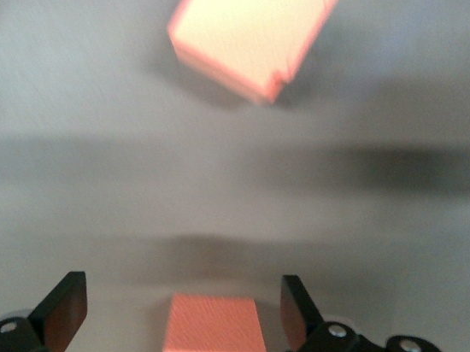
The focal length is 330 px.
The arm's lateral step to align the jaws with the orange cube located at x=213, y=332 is 15 millimeters to the right.
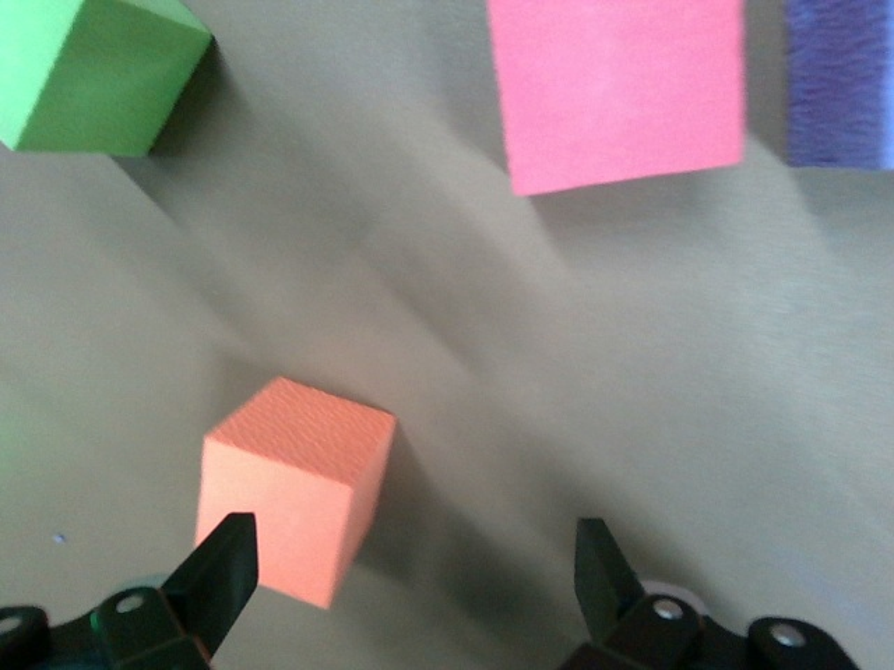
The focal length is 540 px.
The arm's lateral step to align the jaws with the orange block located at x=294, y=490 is 49 millimeters to the left.
